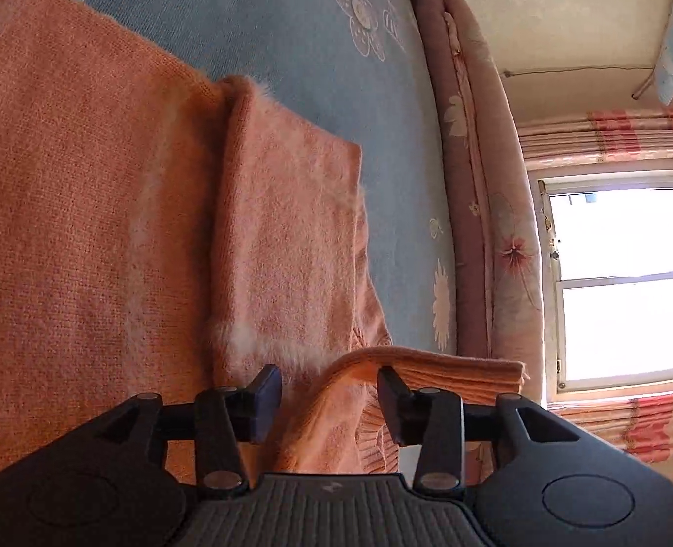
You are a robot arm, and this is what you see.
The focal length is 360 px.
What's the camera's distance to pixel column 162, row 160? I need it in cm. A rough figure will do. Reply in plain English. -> The camera is 13 cm from pixel column 162, row 160.
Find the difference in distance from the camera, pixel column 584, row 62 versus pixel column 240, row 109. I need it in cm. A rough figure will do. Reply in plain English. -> Around 158 cm deeper.
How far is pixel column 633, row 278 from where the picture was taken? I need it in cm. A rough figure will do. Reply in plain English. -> Maybe 186 cm.
